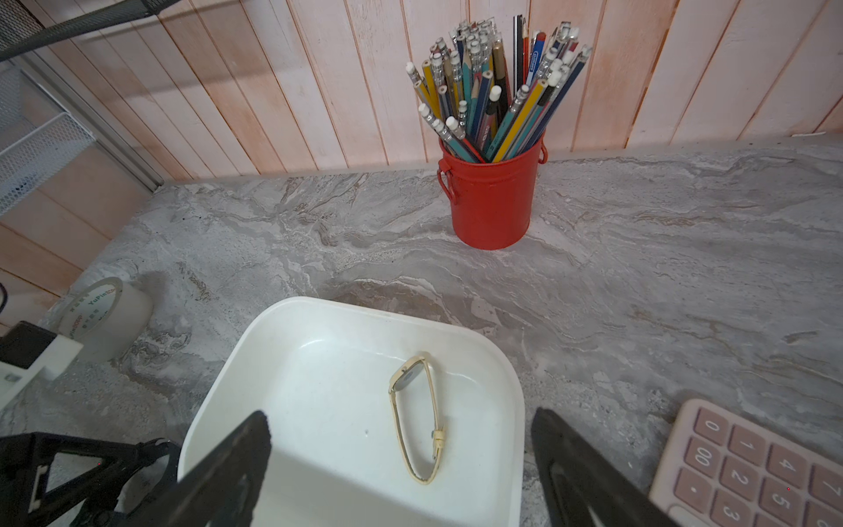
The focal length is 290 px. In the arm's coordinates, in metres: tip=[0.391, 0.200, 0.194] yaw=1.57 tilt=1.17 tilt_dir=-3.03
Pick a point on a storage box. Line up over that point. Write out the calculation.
Storage box: at (319, 314)
Spot straight below the gripper: (463, 482)
Gap right in the image ~ -0.123 m
Gap up in the image ~ 0.127 m
Image right, in the arm's axes = (cos(yaw), sin(yaw)) = (cos(1.57), sin(1.57)) = (0.001, 1.000)
Image up, in the arm's axes = (-sin(yaw), cos(yaw)) = (-1.000, 0.001)
Move = gap right * image right + gap up * image up = -0.123 * (0.001, 1.000) + 0.127 * (-1.000, 0.001) = (-0.127, -0.123) m
New position = tip + move = (0.391, 0.200) + (-0.127, -0.123) = (0.264, 0.077) m
Length of the move = sqrt((-0.127)**2 + (-0.123)**2) = 0.177 m
Lined up before the move (within 0.02 m)? 0.177 >= 0.02, so no
